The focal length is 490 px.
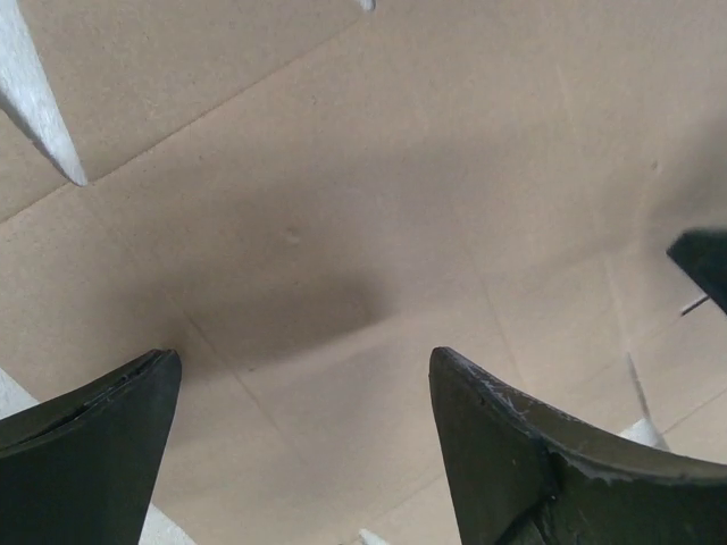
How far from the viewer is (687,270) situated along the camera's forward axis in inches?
6.96

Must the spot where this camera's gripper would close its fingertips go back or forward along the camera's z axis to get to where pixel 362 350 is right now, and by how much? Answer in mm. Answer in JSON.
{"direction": "forward", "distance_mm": 27}

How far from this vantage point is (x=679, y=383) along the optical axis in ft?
0.82

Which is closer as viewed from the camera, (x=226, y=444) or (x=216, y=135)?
(x=216, y=135)

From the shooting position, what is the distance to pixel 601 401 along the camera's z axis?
233 mm

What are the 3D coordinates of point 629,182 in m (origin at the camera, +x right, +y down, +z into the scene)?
(0.100, -0.034, 0.192)

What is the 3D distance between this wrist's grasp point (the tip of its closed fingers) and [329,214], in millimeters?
45

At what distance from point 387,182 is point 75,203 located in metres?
0.09

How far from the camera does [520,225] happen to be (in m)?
0.18

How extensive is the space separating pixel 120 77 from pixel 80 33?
1.3 cm

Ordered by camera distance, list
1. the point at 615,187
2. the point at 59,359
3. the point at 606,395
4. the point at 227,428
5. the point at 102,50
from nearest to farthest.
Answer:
the point at 102,50 < the point at 59,359 < the point at 227,428 < the point at 615,187 < the point at 606,395

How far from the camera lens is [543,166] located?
0.572 ft

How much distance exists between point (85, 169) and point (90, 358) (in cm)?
5.6

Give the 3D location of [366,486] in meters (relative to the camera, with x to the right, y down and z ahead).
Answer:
(0.001, 0.087, 0.198)

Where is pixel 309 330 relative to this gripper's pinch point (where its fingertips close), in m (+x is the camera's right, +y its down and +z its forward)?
(0.001, -0.007, 0.016)

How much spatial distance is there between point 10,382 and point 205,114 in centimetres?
9.5

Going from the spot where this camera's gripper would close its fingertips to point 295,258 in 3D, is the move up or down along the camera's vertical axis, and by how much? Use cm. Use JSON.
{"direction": "up", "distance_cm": 3.1}

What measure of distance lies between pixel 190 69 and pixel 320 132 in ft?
0.13

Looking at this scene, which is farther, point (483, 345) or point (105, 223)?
point (483, 345)

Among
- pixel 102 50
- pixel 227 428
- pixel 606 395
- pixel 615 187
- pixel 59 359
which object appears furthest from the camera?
pixel 606 395

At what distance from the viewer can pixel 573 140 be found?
17.5cm

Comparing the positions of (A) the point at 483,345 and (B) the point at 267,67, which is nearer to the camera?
(B) the point at 267,67

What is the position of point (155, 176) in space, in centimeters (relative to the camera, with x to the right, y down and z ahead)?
(-5.7, -2.6, 12.9)

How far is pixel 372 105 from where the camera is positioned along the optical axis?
0.474 feet

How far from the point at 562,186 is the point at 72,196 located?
0.523 feet

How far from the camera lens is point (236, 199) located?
139 millimetres

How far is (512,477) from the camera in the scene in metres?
0.09
